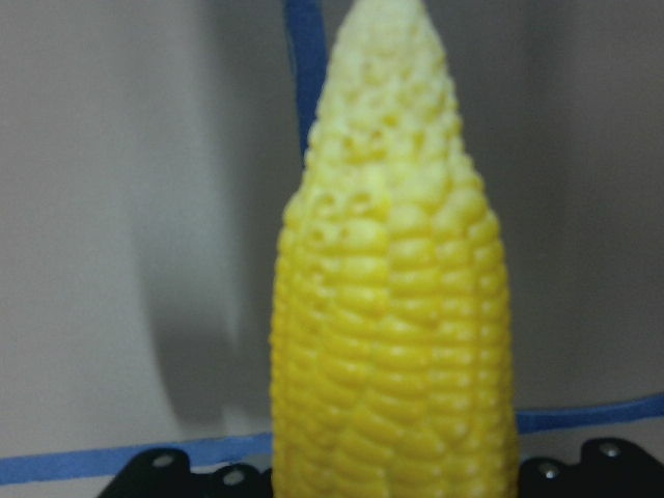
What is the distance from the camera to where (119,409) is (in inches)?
6.04

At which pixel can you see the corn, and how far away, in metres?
(394, 311), 0.089 metres

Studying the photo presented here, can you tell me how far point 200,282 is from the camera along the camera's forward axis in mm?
145

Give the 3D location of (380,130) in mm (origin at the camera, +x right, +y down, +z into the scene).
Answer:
(8, -22, 89)

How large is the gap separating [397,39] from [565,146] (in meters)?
0.073

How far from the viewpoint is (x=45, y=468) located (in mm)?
158

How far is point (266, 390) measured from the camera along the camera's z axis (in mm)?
152

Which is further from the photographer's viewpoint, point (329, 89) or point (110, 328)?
point (110, 328)

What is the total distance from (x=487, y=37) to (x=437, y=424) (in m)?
0.101

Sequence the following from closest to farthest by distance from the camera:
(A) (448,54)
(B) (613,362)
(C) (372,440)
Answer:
(C) (372,440), (A) (448,54), (B) (613,362)

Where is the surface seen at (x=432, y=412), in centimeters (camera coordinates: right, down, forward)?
(1.8, 3.0, 9.0)

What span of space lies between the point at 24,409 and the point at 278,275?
110 millimetres

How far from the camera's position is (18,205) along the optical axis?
13.9 centimetres

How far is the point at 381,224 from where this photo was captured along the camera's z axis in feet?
0.290

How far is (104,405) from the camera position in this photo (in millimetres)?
153

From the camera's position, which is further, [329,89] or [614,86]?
[614,86]

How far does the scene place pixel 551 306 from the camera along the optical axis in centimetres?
14.7

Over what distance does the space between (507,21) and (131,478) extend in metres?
0.146
